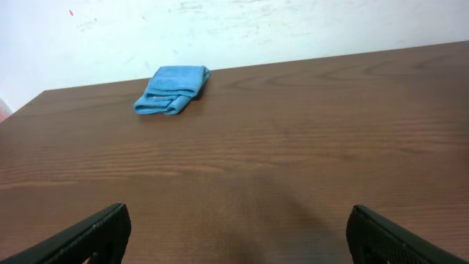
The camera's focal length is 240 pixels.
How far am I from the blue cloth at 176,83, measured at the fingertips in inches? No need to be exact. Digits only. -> 17
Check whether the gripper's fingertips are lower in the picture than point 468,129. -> yes
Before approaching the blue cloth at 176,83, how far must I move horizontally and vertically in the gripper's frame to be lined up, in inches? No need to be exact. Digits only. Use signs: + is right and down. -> [-5, 2]
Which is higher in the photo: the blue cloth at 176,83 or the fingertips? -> the blue cloth at 176,83
